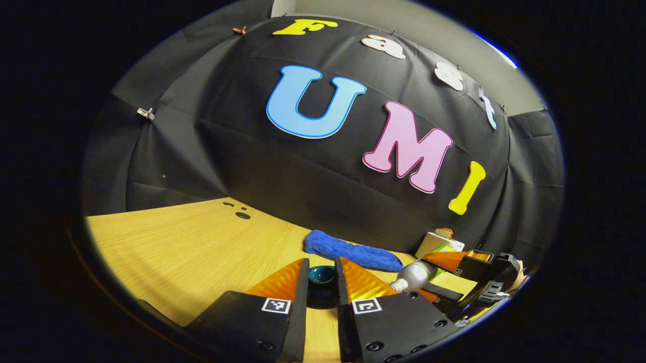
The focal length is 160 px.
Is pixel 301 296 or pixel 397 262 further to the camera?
pixel 397 262

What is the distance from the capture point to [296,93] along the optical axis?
0.497 meters

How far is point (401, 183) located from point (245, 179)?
23.34 inches

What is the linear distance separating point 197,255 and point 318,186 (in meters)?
0.446

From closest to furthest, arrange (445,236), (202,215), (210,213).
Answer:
(202,215), (210,213), (445,236)

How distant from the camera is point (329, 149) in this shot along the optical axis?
1.773 ft

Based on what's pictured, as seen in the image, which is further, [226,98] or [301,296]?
[226,98]

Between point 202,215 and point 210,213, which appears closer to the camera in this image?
point 202,215

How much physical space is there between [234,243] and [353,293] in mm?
329

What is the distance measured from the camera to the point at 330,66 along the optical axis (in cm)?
49.2

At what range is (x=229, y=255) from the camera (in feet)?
0.832

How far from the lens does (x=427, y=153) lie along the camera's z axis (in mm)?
532

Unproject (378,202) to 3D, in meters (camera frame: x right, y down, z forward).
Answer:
(0.211, 0.067, 0.572)

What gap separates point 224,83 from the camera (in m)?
0.455

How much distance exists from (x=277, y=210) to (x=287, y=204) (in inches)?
1.99

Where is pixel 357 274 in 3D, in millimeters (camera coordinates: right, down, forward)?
(27, 75, 103)

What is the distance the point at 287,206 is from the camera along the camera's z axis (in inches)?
23.18

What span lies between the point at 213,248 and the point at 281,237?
0.234 meters

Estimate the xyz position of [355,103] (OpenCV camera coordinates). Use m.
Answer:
(0.126, -0.357, 0.521)

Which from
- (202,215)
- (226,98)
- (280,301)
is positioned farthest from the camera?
(226,98)

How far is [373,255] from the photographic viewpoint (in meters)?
0.456

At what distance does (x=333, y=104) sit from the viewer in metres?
0.516

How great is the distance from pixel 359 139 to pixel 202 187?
25.37 inches
